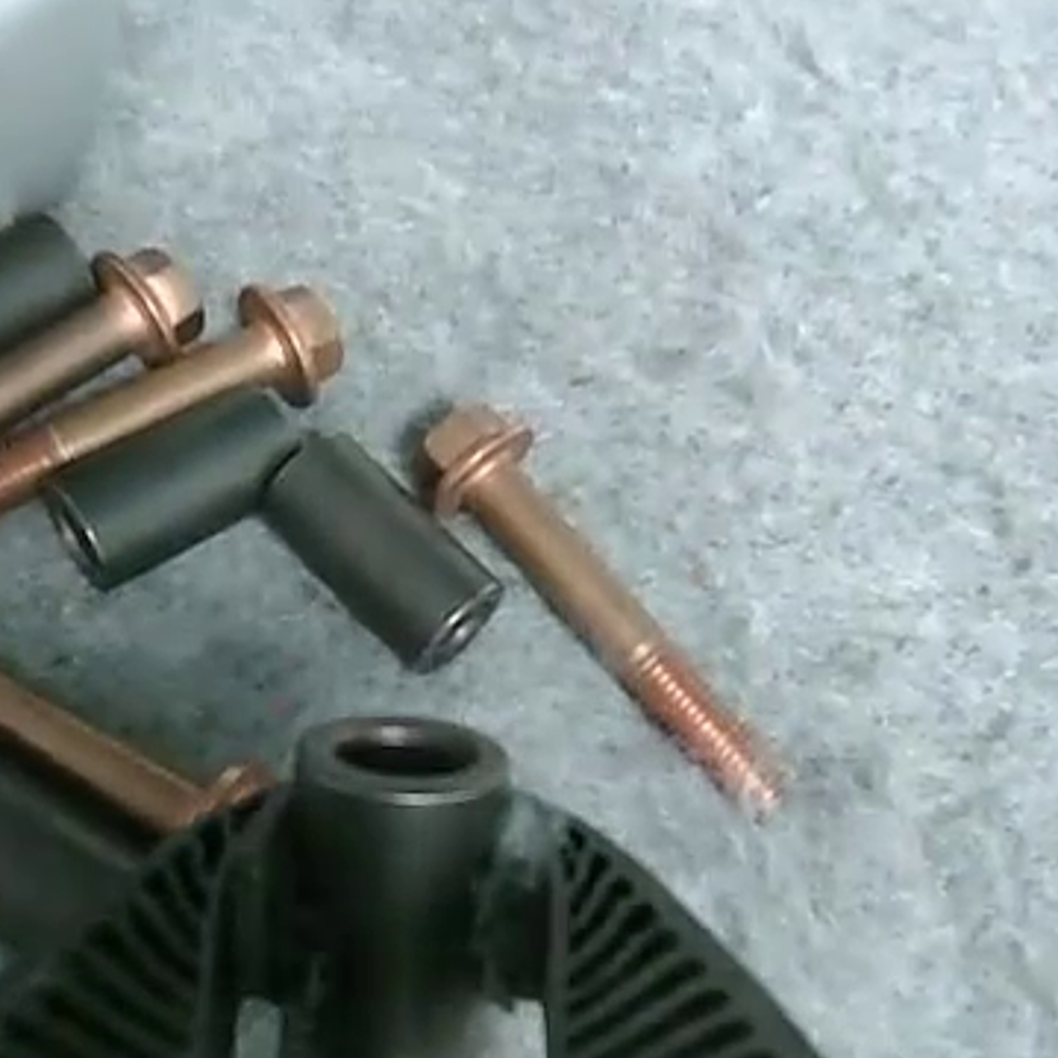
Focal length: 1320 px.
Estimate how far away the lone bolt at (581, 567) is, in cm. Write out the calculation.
True size ≈ 6.9 cm
Edge pixels: (436, 423), (774, 757)
Size in pixels = √((774 − 436)² + (757 − 423)²) = 475 px
Distance from the camera = focal length × true size / size in pixels = 1320 × 6.9 / 475 = 19.2 cm
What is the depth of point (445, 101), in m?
0.24
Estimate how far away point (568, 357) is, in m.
0.22
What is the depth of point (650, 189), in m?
0.24
